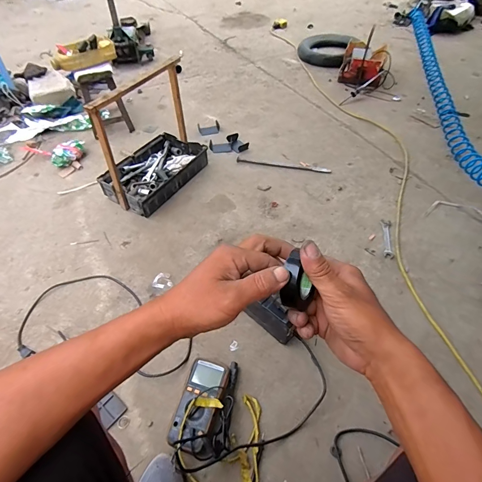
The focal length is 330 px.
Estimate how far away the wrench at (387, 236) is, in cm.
98.2
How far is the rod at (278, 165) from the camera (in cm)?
120.0
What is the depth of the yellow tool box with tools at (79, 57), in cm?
115.8
